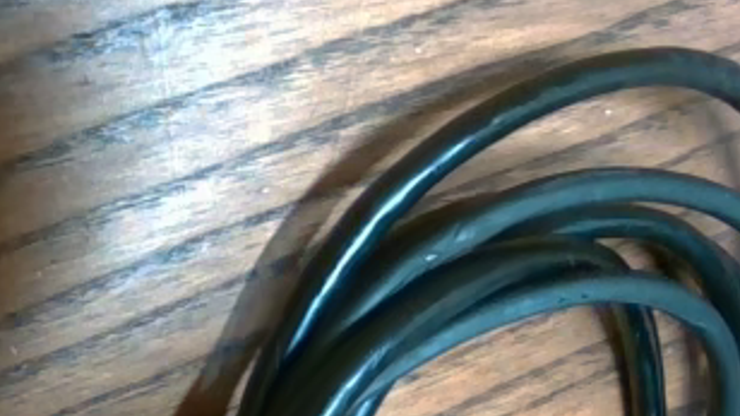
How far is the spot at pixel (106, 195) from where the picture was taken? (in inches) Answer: 3.2 inches
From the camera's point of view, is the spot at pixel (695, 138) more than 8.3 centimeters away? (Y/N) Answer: Y
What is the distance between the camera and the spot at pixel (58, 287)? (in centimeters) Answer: 7.9 centimeters
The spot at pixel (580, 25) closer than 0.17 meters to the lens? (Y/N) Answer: Y
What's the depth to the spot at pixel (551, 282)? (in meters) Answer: 0.103 meters
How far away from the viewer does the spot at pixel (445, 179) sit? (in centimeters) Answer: 10.2 centimeters
